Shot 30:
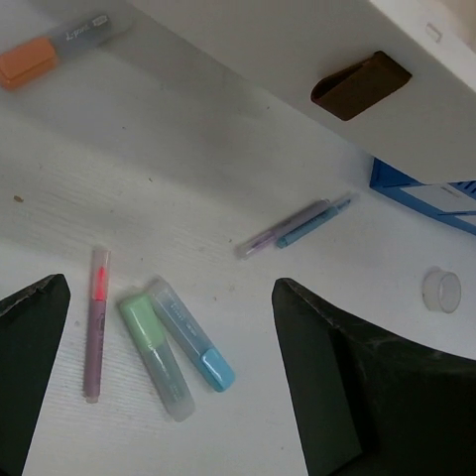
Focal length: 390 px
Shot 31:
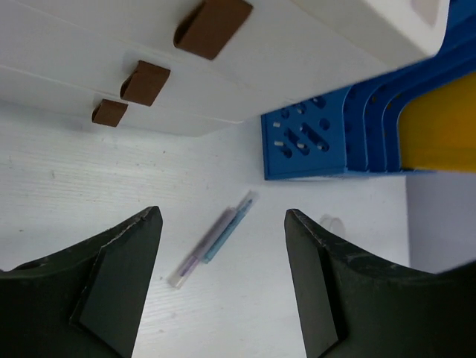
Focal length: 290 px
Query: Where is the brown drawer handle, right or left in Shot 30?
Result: Right
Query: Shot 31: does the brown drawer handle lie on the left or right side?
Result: Left
